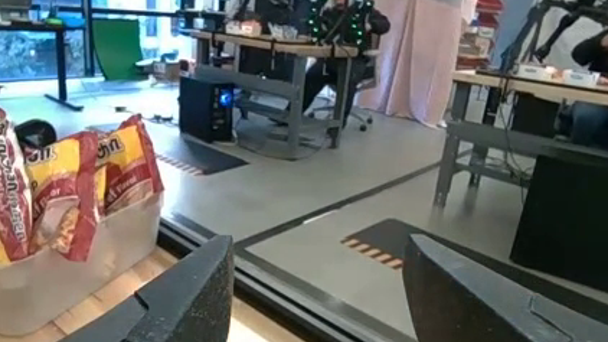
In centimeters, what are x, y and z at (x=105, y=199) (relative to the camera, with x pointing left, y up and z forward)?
(17.6, -2.6, 40.8)

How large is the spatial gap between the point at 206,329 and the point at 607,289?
2505mm

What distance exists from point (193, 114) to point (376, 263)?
2201 millimetres

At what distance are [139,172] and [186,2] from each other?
16.917ft

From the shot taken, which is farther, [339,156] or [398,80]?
[398,80]

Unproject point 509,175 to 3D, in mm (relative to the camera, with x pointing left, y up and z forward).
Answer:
(-1242, -27, 2888)

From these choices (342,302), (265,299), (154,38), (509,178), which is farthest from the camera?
(154,38)

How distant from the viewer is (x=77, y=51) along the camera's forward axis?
4716 mm

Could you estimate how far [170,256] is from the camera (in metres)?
0.445

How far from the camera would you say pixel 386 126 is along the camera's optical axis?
5038mm

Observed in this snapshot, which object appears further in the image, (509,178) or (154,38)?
(154,38)

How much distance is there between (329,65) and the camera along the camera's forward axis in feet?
12.596

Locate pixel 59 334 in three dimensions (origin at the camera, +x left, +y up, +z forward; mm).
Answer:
(177, -118, 329)

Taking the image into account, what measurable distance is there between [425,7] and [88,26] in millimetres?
3507

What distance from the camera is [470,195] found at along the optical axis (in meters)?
3.232

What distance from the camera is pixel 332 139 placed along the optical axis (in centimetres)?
408.1

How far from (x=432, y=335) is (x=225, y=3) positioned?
482.4 centimetres

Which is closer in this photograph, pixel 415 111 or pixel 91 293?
pixel 91 293

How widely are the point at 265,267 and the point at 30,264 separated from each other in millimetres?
1814

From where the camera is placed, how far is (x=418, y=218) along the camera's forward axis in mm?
2773

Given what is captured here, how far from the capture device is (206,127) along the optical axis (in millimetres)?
3742

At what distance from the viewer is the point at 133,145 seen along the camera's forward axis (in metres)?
0.418

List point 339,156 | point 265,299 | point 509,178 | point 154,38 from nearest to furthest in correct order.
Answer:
point 265,299 → point 509,178 → point 339,156 → point 154,38
